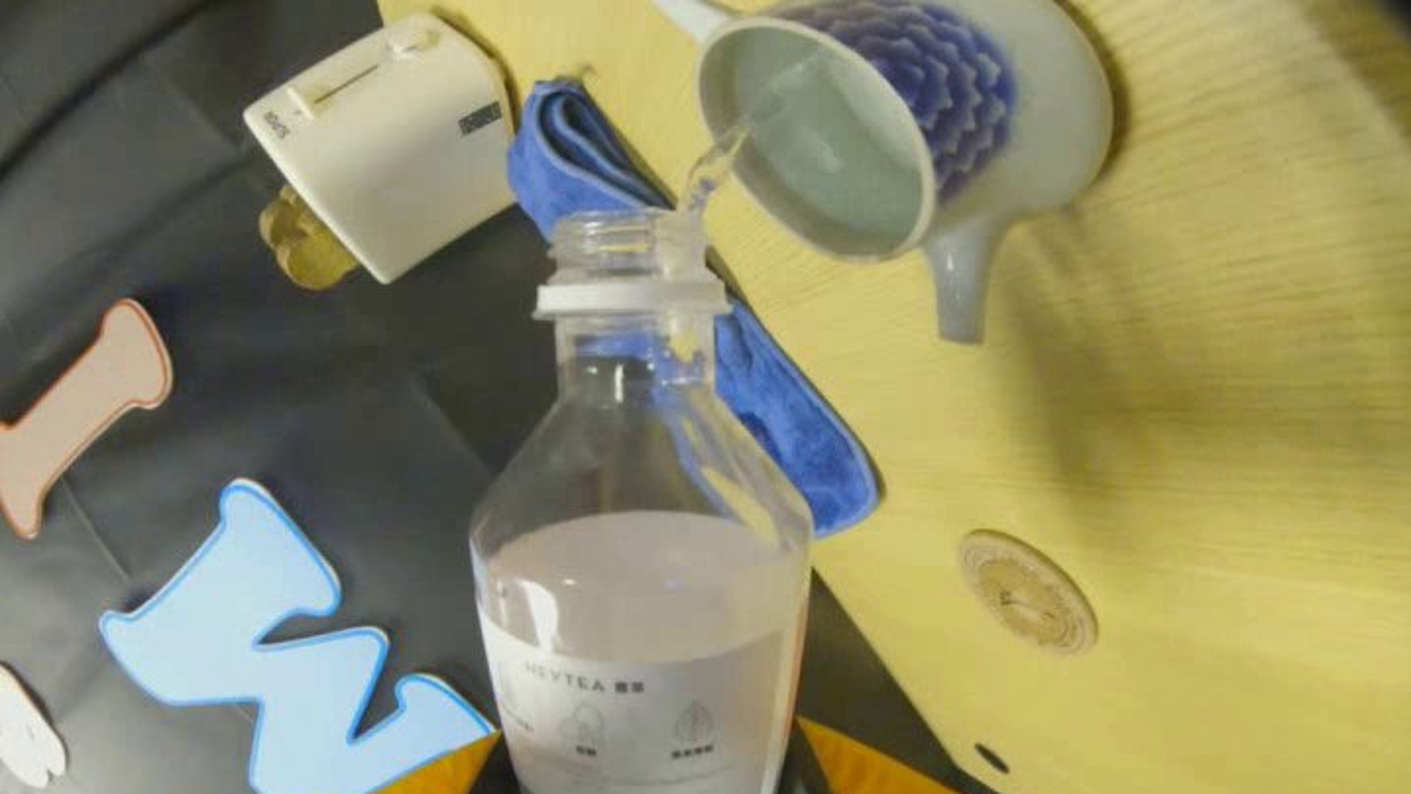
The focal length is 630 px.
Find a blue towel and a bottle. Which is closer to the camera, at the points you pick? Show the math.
Blue towel: pixel (572, 173), depth: about 29.8 cm
Bottle: pixel (641, 527), depth: about 8.9 cm
Depths: 8.9 < 29.8
Answer: bottle
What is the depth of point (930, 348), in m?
0.25
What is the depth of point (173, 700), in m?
0.51
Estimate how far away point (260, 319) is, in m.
0.51
